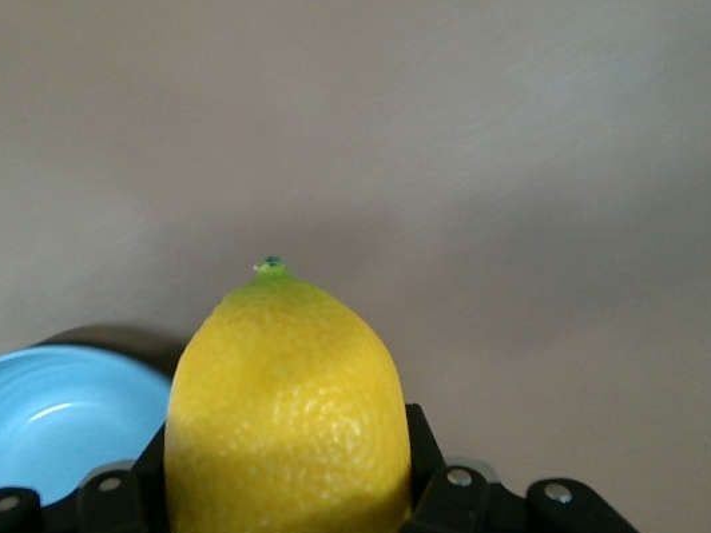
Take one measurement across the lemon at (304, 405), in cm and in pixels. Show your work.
Physical size ≈ 6.0 cm
Edge pixels: (170, 405), (404, 405)
Size in the image = 404 - 170 = 234 px
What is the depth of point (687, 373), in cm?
26.8
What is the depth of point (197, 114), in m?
0.272
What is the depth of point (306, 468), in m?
0.114
